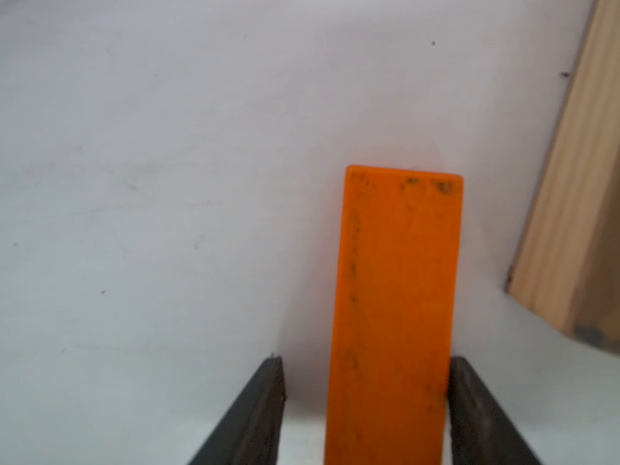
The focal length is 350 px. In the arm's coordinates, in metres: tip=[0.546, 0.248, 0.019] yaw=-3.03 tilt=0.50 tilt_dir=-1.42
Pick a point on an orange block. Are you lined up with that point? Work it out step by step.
Orange block: at (394, 316)
Spot straight below the gripper: (363, 382)
Error right in the image ≈ 0.006 m
Error up in the image ≈ 0.021 m
Image right, in the arm's axes = (cos(yaw), sin(yaw)) = (cos(-3.03), sin(-3.03)) = (-0.994, -0.111)
Image up, in the arm's axes = (-sin(yaw), cos(yaw)) = (0.111, -0.994)
Move = error right × image right + error up × image up = 0.006 × (-0.994, -0.111) + 0.021 × (0.111, -0.994) = (-0.004, -0.022) m
Goal = tip + move = (0.546, 0.248) + (-0.004, -0.022) = (0.542, 0.226) m
Distance to move = √((-0.004)² + (-0.022)²) = 0.022 m
Lined up (within 0.02 m)? 0.022 ≥ 0.02, so no
